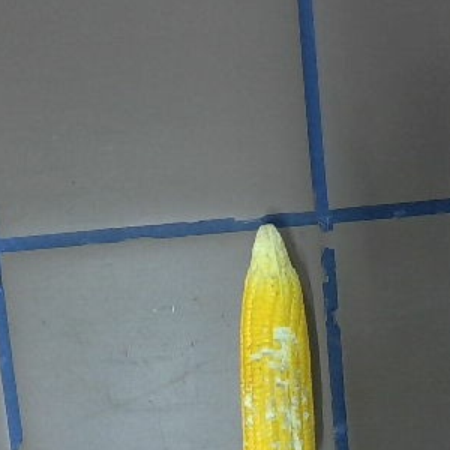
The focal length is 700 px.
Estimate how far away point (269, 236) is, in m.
0.459
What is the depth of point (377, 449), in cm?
50.3
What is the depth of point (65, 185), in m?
0.483
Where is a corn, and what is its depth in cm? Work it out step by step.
Pixel: (275, 341)
Edge pixels: (240, 363), (309, 359)
Size in pixels = sqrt((309 - 240)^2 + (363 - 359)^2) = 69 px
Real size: about 4.5 cm
Depth = focal length * real size / size in pixels = 700 * 4.5 / 69 = 45.7 cm
